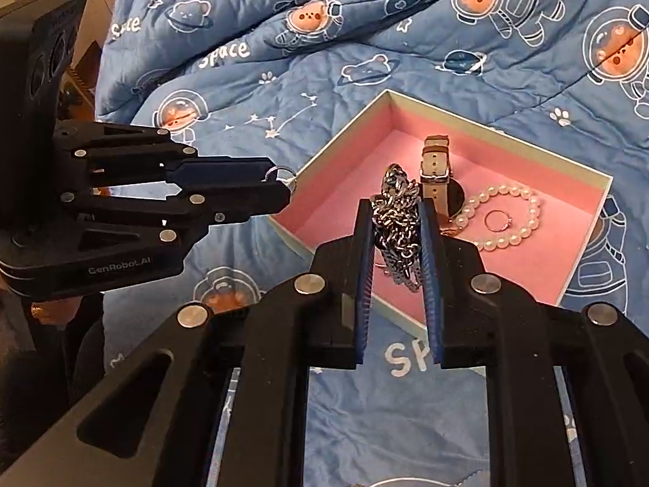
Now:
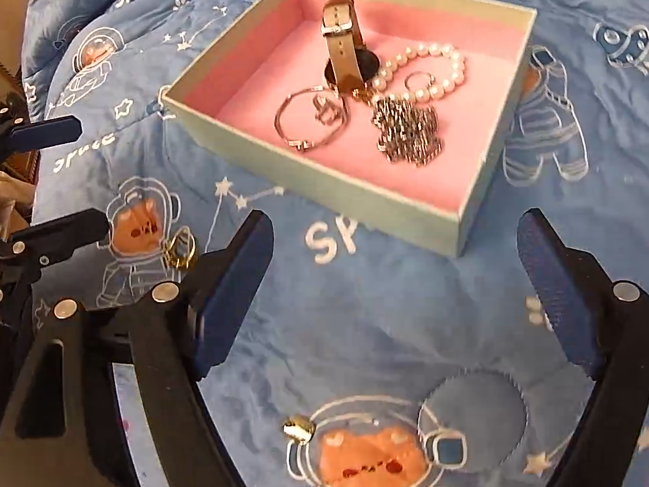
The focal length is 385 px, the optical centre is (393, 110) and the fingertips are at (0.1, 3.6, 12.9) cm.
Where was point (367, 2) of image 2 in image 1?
[458, 133]
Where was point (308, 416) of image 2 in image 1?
[367, 486]
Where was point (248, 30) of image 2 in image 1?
[344, 145]
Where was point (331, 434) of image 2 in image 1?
out of view
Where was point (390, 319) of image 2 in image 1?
[445, 425]
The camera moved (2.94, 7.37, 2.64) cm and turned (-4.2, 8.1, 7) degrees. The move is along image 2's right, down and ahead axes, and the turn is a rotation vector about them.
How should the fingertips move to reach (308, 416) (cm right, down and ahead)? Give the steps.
In image 1: (367, 486)
Lens distortion: too large to triangulate
Depth by eye ≈ 13.3 cm
Right of the camera ≈ -3.9 cm
Down from the camera ≈ 14.2 cm
Offset = (right, down, depth) − fingertips = (-3.9, 14.2, 13.3) − (0.1, 3.6, 12.9) = (-4.0, 10.6, 0.4) cm
Would the fingertips close on that exact spot? no
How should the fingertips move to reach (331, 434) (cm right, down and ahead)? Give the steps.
In image 1: out of view, so can't triangulate
Depth by eye ≈ 12.8 cm
Right of the camera ≈ -2.9 cm
Down from the camera ≈ 14.9 cm
Offset = (right, down, depth) − fingertips = (-2.9, 14.9, 12.8) − (0.1, 3.6, 12.9) = (-3.0, 11.3, -0.1) cm
Would the fingertips close on that exact spot? no
